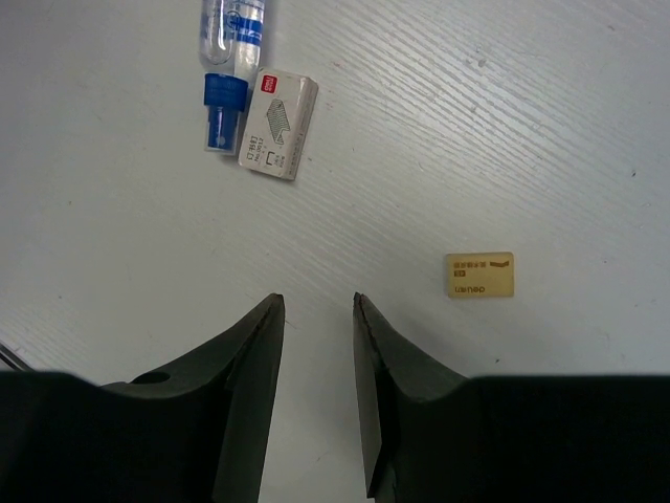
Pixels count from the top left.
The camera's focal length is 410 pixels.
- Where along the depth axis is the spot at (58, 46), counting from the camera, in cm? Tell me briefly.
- 26.5 cm from the camera.
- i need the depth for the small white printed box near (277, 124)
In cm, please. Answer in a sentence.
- The camera is 21.9 cm from the small white printed box near (277, 124).
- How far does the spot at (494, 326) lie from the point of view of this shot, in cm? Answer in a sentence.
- I'd estimate 22.0 cm.
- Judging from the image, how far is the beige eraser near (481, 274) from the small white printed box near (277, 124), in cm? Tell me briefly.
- 13.3 cm
